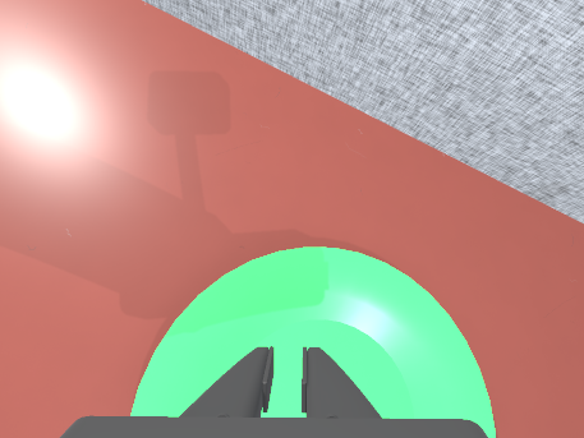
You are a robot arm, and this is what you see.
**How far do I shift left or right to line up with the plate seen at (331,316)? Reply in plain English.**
The sideways correction needed to align the end effector with the plate seen at (331,316) is 27 mm to the right.

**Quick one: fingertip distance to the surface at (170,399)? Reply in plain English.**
Right now, the surface at (170,399) is 92 mm from the gripper tips.

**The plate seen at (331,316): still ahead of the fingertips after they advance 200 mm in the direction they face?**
no

